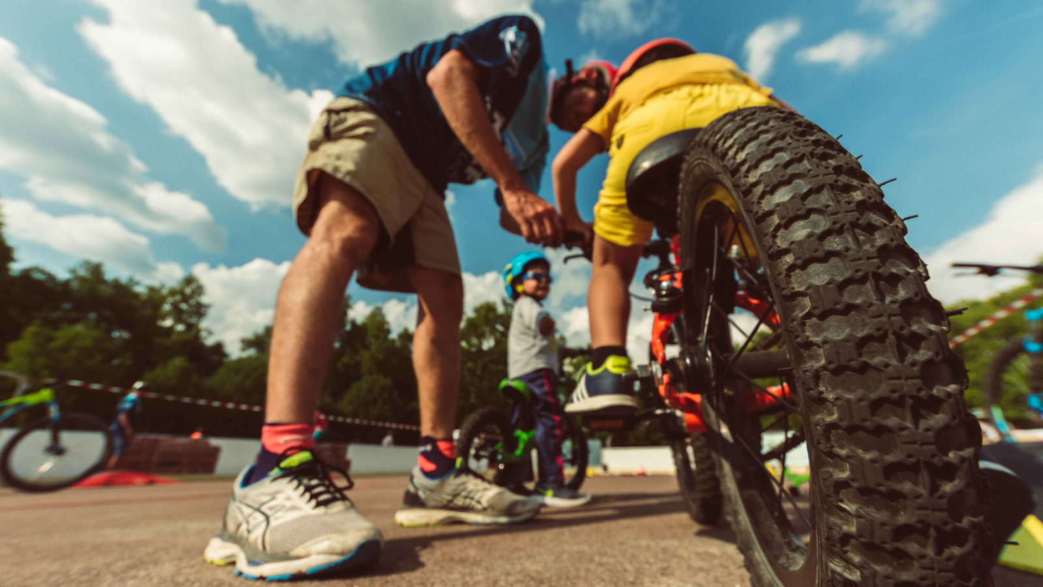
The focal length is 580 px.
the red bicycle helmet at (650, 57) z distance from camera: 122 cm
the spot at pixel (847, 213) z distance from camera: 52 cm
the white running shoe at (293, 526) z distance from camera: 82 cm
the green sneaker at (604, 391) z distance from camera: 104 cm
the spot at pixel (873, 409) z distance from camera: 48 cm
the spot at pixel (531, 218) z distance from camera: 110 cm
